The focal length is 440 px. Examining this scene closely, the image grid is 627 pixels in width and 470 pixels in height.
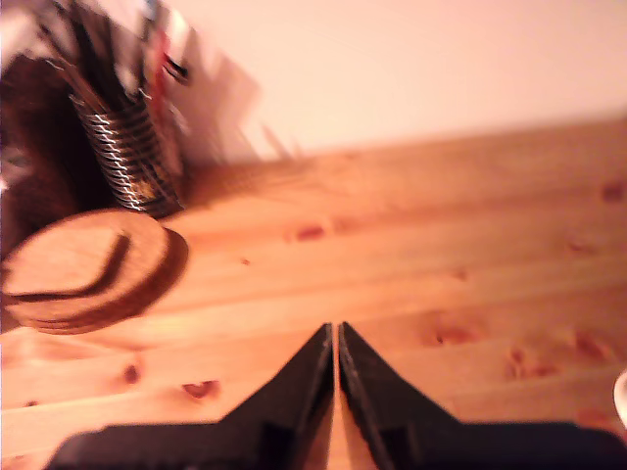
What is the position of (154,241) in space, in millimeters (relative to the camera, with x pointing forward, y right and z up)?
(518, -190, -3)

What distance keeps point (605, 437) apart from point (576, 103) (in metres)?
0.806

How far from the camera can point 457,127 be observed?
0.723 metres

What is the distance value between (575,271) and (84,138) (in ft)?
2.005

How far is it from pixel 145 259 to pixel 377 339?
0.269 metres

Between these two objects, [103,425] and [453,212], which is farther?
[453,212]

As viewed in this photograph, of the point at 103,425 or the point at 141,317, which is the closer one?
the point at 103,425

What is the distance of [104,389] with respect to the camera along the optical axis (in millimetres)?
412

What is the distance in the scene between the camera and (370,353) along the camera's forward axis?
0.346 ft

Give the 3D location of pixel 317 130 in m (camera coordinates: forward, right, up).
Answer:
(0.698, 0.002, 0.172)

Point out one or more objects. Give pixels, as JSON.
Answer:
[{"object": "wire-mesh utensil holder", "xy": [133, 156]}]

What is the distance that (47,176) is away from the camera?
0.536 metres

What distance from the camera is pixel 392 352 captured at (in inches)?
16.54

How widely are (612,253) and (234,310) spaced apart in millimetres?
427

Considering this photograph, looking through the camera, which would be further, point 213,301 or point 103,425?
point 213,301

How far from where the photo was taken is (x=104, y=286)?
46.7 centimetres

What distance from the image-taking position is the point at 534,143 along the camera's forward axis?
0.703 meters

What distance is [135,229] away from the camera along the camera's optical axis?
1.763 feet
